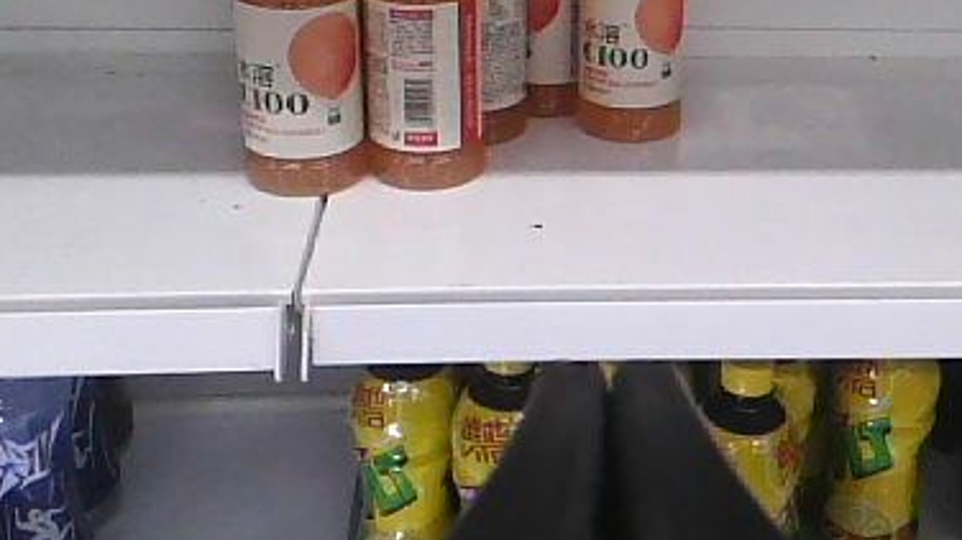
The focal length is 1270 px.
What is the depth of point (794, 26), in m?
0.91
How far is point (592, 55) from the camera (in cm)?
74.3
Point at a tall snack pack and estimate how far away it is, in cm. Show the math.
Pixel: (881, 400)
Edges: (829, 460), (918, 471)
Size in pixels = sqrt((918 - 829)^2 + (471 - 460)^2) = 90 px
Actual size: about 5.7 cm
Depth = focal length * actual size / size in pixels = 1270 * 5.7 / 90 = 80.4 cm
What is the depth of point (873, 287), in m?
0.60
